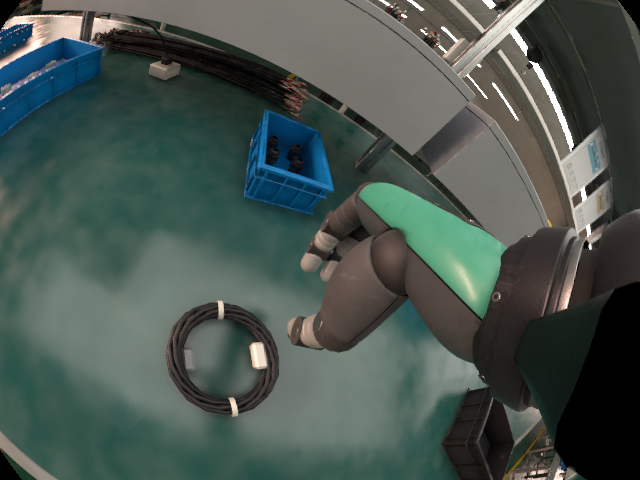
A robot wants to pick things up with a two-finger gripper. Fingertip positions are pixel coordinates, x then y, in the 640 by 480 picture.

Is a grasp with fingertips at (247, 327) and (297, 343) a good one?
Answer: No

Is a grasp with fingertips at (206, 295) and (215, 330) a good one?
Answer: Yes

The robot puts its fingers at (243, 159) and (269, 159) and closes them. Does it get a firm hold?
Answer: Yes

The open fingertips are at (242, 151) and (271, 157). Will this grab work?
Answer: Yes

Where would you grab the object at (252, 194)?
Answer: [[244, 148], [270, 156]]

